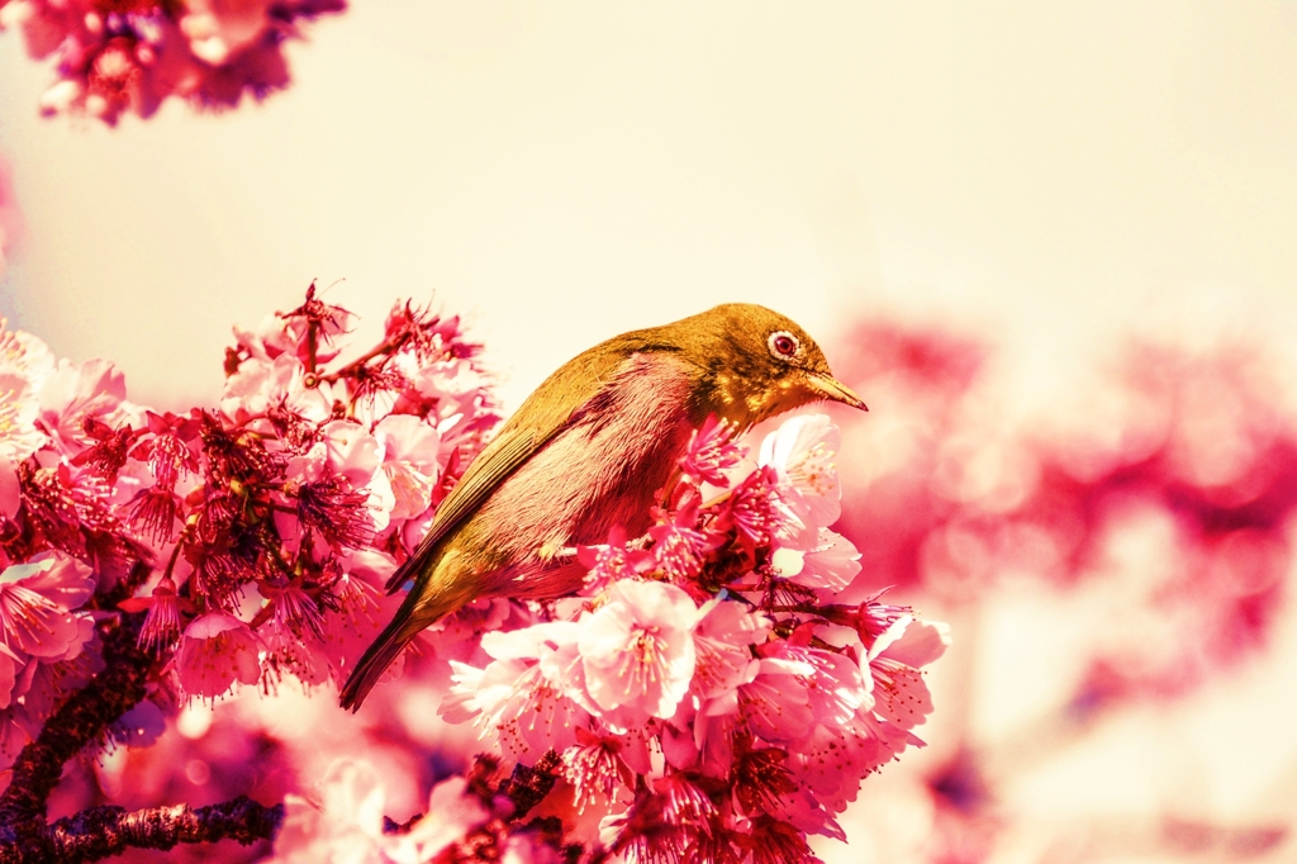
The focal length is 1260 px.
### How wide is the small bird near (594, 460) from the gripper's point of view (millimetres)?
The physical width of the small bird near (594, 460) comes out to 37 mm.

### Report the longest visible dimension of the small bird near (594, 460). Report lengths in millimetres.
The real-world length of the small bird near (594, 460) comes to approximately 120 mm.

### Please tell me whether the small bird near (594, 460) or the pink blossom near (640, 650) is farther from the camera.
Between the pink blossom near (640, 650) and the small bird near (594, 460), the one that lies farther from the camera is the small bird.

